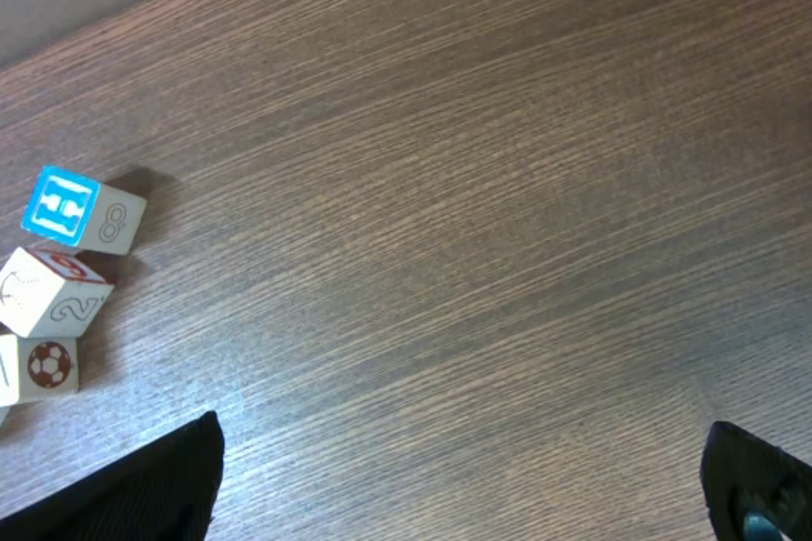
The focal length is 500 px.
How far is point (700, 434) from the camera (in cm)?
21.2
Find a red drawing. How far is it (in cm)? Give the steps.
Location: (48, 363)
Edges: (33, 349), (63, 379)
Span in pixels = √((63 - 33)² + (379 - 349)²) = 42 px
True span ≈ 1.9 cm
Distance from the camera = focal length × true span / span in pixels = 500 × 1.9 / 42 = 22.6 cm
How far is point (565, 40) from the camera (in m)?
0.239
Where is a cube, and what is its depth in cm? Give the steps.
Location: (83, 212)
Edges: (71, 245), (95, 182)
Span in pixels = √((95 - 71)² + (245 - 182)²) = 67 px
True span ≈ 2.9 cm
Distance from the camera = focal length × true span / span in pixels = 500 × 2.9 / 67 = 21.6 cm
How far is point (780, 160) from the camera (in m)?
0.223
